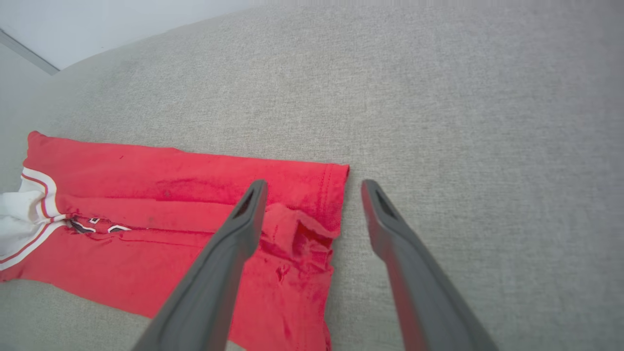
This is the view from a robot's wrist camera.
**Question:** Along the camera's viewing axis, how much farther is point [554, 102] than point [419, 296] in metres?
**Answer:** Depth difference is 0.110 meters.

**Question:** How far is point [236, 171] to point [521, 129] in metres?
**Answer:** Roughly 0.223 meters.

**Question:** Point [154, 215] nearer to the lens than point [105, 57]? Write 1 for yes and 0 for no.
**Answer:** 1

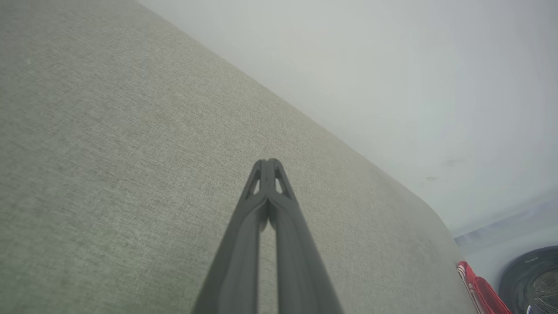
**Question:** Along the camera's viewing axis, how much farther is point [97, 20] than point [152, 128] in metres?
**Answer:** Depth difference is 0.053 meters.

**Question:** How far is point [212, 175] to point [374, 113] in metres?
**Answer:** Roughly 0.587 meters.

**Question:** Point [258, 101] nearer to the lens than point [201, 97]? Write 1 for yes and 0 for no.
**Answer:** 0

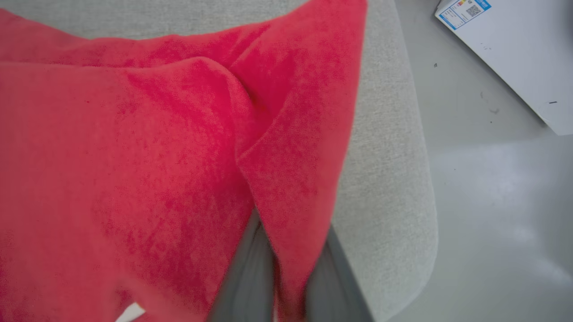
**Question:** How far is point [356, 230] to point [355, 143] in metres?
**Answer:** Roughly 0.069 meters.

